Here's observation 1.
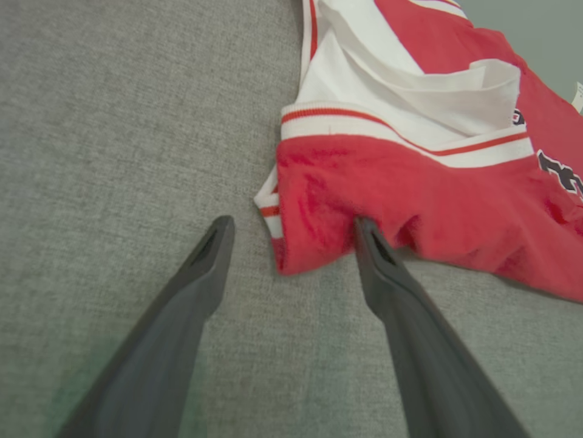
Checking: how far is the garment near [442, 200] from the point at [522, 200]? Around 7.9 centimetres.
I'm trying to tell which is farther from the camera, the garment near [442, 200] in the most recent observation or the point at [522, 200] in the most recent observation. The point at [522, 200] in the most recent observation.
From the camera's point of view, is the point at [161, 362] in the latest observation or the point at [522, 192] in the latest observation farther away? The point at [522, 192] in the latest observation.
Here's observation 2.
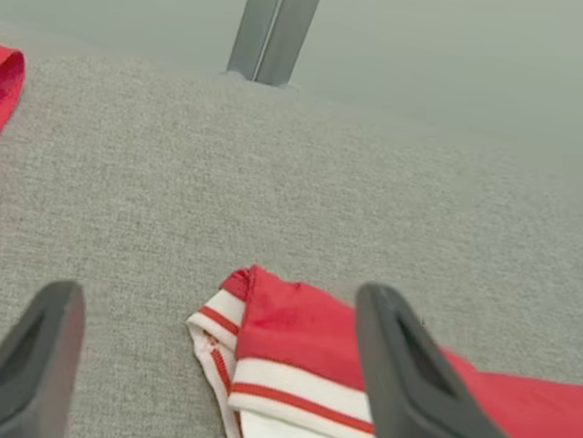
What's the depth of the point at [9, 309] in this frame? Around 22.0 centimetres.
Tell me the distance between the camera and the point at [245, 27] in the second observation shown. Around 73.5 centimetres.
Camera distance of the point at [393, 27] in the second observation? Around 76.2 centimetres.
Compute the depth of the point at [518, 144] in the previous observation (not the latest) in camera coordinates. Around 16.8 centimetres.
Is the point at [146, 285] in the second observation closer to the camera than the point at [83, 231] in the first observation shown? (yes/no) No.
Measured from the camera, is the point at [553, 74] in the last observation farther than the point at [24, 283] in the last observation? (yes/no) Yes.
